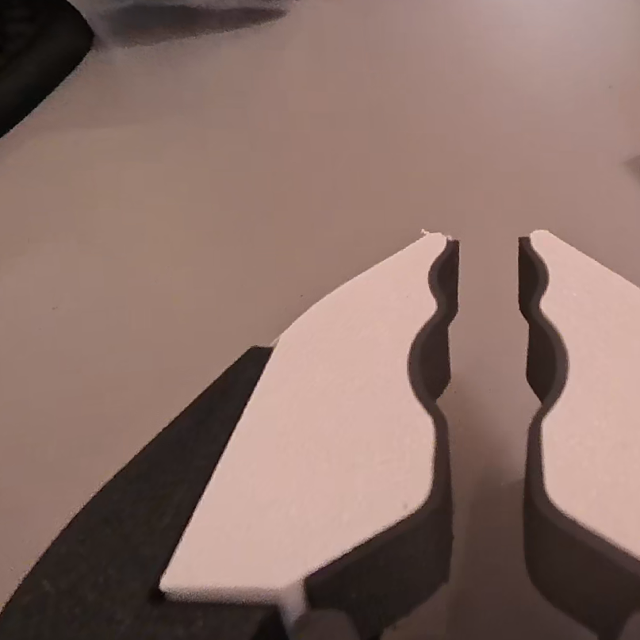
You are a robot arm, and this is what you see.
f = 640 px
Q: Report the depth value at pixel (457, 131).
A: Roughly 0.238 m
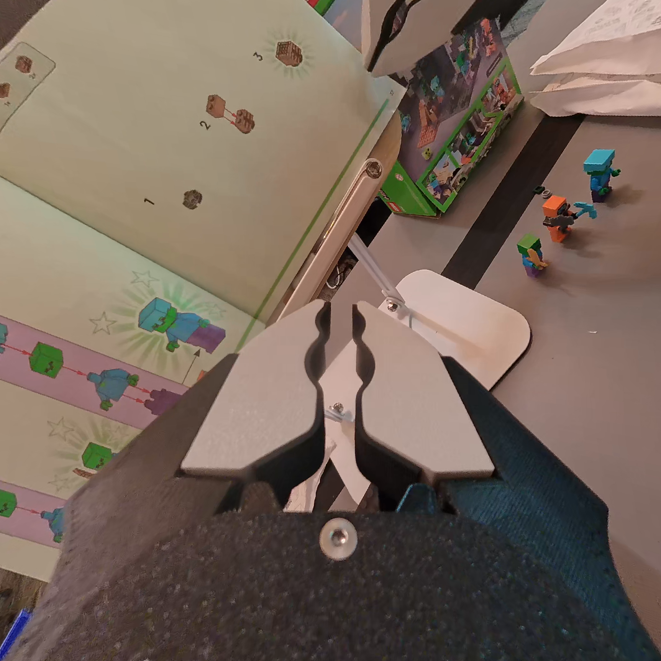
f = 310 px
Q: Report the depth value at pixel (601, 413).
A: Roughly 0.202 m
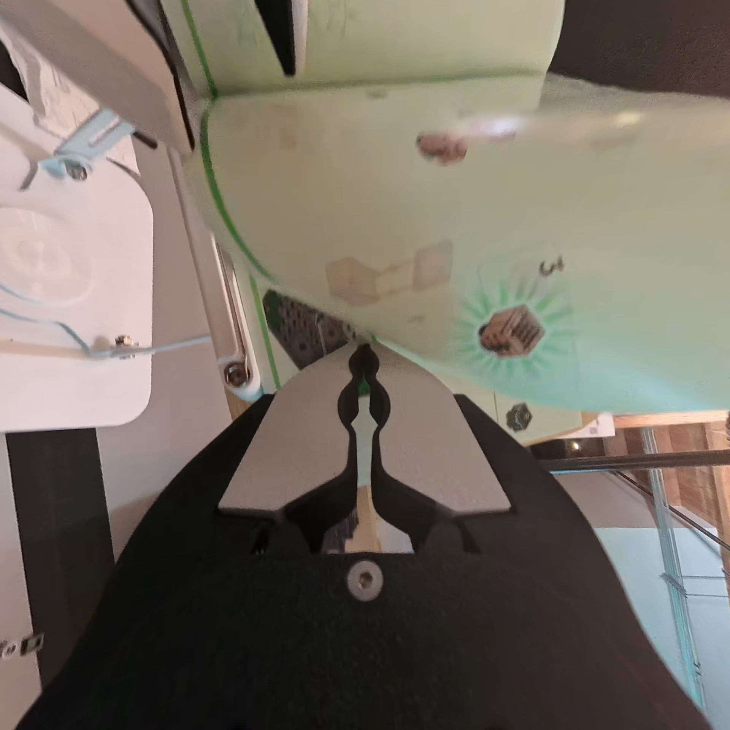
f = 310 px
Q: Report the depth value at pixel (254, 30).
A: Roughly 0.127 m
